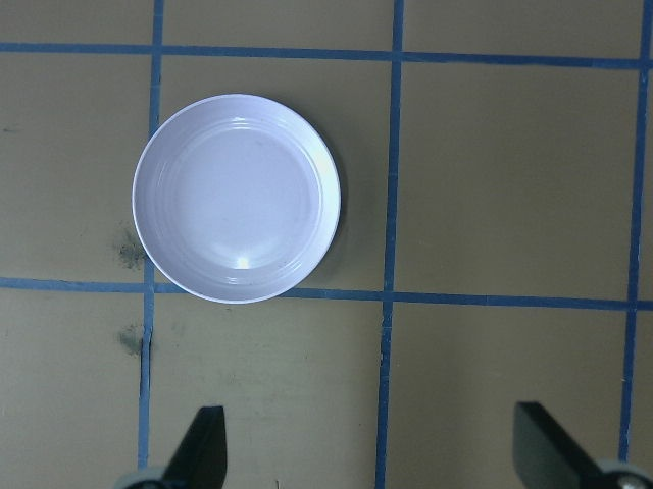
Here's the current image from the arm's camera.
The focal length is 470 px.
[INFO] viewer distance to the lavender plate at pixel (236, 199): 18.4 inches.
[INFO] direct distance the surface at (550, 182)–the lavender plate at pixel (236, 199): 12.2 inches.
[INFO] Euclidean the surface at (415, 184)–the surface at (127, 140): 11.5 inches.
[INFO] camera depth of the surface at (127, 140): 18.6 inches.
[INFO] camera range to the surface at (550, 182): 18.2 inches.
